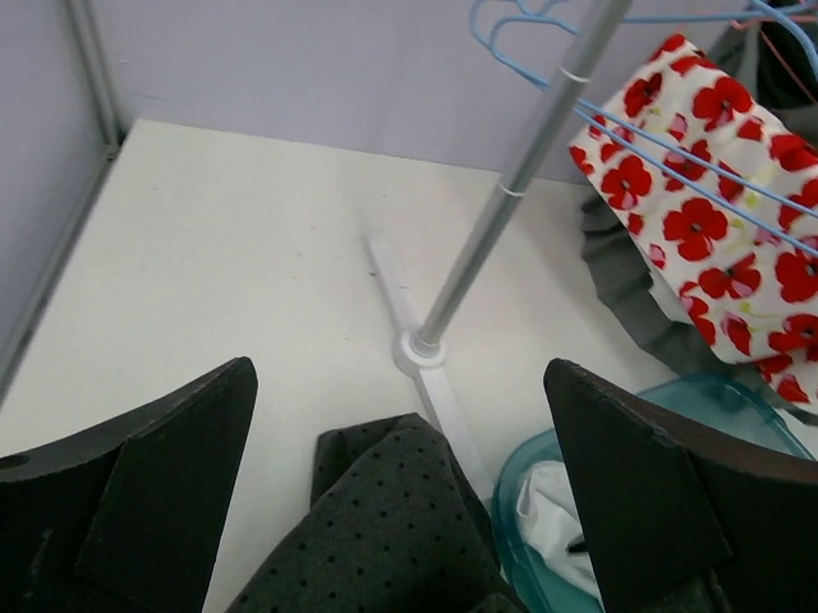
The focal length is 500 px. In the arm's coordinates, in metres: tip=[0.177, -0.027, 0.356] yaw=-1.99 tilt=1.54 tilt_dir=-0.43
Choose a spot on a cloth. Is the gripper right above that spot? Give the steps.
Cloth: at (393, 537)
Going straight down, the gripper lands at: (330, 559)
Gap right in the picture ~ 0.042 m
Gap up in the picture ~ 0.016 m
Picture right, in the arm's axes = (cos(yaw), sin(yaw)) = (cos(-1.99), sin(-1.99)) = (-0.407, -0.913)
Picture up, in the arm's axes = (-sin(yaw), cos(yaw)) = (0.913, -0.407)
Move = gap right * picture right + gap up * picture up = 0.042 * (-0.407, -0.913) + 0.016 * (0.913, -0.407) = (-0.002, -0.045) m
Goal = tip + move = (0.177, -0.027) + (-0.002, -0.045) = (0.175, -0.072) m
Length of the move = sqrt((-0.002)**2 + (-0.045)**2) = 0.045 m
Lined up (within 0.02 m)? 0.045 >= 0.02, so no
